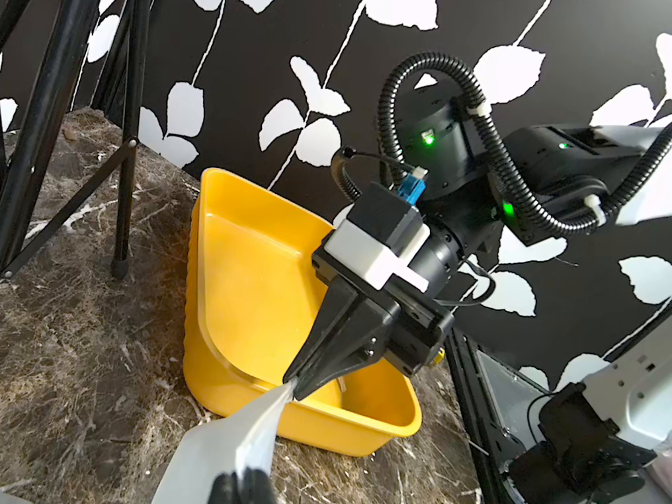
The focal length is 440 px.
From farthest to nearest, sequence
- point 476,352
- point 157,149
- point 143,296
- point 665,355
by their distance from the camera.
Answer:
point 476,352, point 157,149, point 665,355, point 143,296

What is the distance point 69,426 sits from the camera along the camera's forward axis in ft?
0.987

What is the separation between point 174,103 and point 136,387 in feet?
1.778

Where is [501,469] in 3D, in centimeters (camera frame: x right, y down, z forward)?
(19.0, 24.7, 61.2)

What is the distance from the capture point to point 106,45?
2.212 ft

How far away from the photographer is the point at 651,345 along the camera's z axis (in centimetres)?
50.1

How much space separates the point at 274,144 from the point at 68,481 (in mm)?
598

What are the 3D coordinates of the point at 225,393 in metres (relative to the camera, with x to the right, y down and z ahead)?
(-0.095, 0.112, 0.367)

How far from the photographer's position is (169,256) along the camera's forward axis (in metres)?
0.522

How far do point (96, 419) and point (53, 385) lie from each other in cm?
4.3

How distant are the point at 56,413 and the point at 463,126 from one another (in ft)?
1.142

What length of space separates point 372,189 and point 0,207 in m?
0.225

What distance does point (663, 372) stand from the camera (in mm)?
484

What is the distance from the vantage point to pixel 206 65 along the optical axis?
72.4cm

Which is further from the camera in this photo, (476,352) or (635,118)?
(476,352)

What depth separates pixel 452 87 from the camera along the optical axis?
1.038 ft

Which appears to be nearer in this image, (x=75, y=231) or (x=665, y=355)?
(x=75, y=231)

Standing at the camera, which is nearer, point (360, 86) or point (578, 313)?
point (360, 86)

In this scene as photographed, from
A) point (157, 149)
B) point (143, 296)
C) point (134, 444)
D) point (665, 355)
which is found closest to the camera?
point (134, 444)

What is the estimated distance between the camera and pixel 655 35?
70.3 cm

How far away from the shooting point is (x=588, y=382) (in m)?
0.536

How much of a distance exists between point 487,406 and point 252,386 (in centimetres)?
48.6

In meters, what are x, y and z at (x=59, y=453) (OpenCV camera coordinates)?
(-0.196, 0.135, 0.284)
